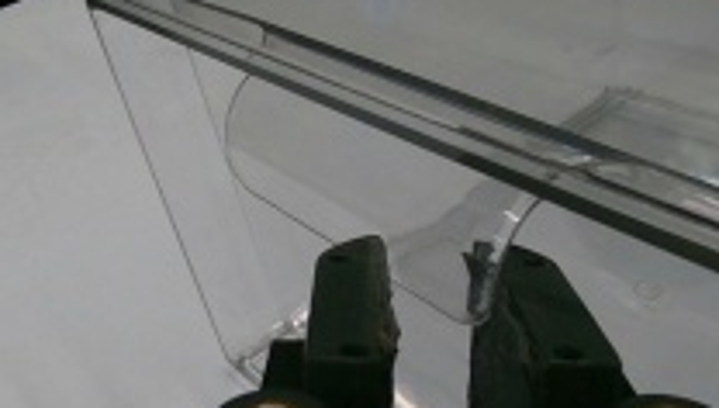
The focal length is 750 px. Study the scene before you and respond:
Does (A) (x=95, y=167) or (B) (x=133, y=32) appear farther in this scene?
(A) (x=95, y=167)

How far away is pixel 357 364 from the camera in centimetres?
7.7

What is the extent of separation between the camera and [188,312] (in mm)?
250

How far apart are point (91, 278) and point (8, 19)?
312mm

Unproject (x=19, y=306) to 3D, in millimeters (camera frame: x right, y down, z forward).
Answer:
(-121, 36, 265)

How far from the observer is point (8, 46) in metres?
0.47

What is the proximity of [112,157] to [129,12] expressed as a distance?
212mm

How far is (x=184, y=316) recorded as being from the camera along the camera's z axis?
0.25 m

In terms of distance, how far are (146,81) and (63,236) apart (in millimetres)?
159

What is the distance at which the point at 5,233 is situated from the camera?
12.00 inches

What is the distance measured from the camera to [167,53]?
15.8cm

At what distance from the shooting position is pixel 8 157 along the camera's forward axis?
357 millimetres

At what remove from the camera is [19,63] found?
0.45 metres

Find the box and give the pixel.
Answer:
[675, 178]

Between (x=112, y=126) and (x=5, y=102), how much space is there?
0.08 m

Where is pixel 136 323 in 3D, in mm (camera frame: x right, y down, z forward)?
(-74, 40, 249)
